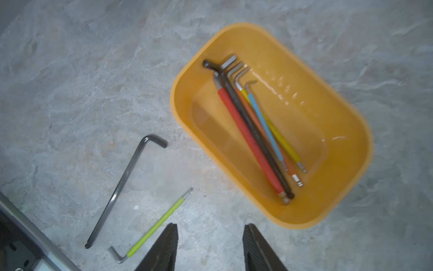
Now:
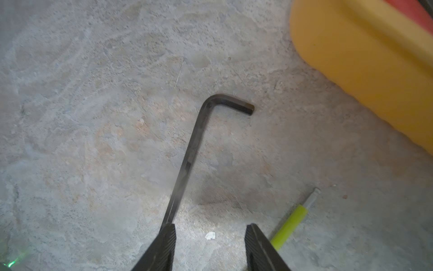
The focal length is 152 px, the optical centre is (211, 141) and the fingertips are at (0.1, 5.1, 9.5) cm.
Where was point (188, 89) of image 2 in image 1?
[138, 130]
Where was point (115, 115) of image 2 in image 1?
[98, 137]
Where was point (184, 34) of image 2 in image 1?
[140, 103]
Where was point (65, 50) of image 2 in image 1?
[80, 100]
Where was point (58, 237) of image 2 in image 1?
[54, 198]
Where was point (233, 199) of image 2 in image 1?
[150, 189]
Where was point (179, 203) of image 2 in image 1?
[122, 187]
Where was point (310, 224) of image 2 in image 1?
[187, 208]
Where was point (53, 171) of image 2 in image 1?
[59, 161]
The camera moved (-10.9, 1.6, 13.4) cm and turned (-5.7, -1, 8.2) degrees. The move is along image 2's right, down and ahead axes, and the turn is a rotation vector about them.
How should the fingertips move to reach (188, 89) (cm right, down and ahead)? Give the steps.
In image 1: (138, 130)
Lens distortion: small
With the camera's turn undone = (138, 130) rotated by (5.7, 1, -8.2) degrees = (139, 125)
Disparity in x = 139 − 188 = -49 px
Pixels from centre = 139 − 211 = -72 px
Depth = (focal length × move right − pixels from centre × move ahead) / disparity = (152 × (-10.9) − (-72) × 13.4) / (-49) = (-1656.8 − (-964.8)) / (-49) = -692 / (-49) = 14.1 cm
Right of the camera ≈ -2.1 cm
Down from the camera ≈ -4.5 cm
From the fingertips = (right, down, depth) − fingertips = (-2.1, -4.5, 14.1) − (0.1, 5.1, 9.5) = (-2.2, -9.6, 4.6) cm
If I closed now, would that point be between the fingertips? no
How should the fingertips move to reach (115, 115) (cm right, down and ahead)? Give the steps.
In image 1: (98, 137)
Lens distortion: small, but non-square pixels can throw off triangulation
Depth ≈ 14.4 cm
Right of the camera ≈ -9.1 cm
Down from the camera ≈ -2.2 cm
From the fingertips = (right, down, depth) − fingertips = (-9.1, -2.2, 14.4) − (0.1, 5.1, 9.5) = (-9.2, -7.3, 4.9) cm
If I closed now, would that point be between the fingertips? no
